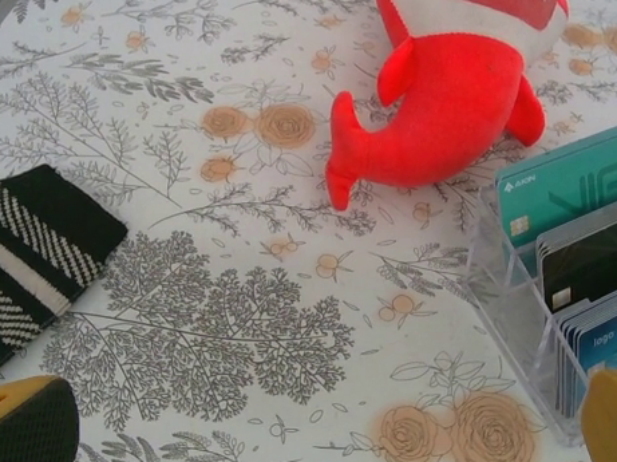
**To tow the card holder @ column 519, row 323 toward the nearer side edge of the picture, do you pull it right?**
yes

**If this picture were projected onto a screen, which side would the teal credit card @ column 546, row 190 be on for the audience in front: right or left?**
right

**If you trim the photo inward from its left edge, which gets cut off first, the teal credit card @ column 546, row 190 or the black-and-white striped sock @ column 11, row 260?**
the black-and-white striped sock

**To remove the part of the card holder @ column 519, row 323 from the shot by discarding one half, right or left, which half goes?**
right

**Turning the photo upside down by spinning it 180 degrees, on which side would the black-and-white striped sock @ column 11, row 260 appear, right or left?**
right

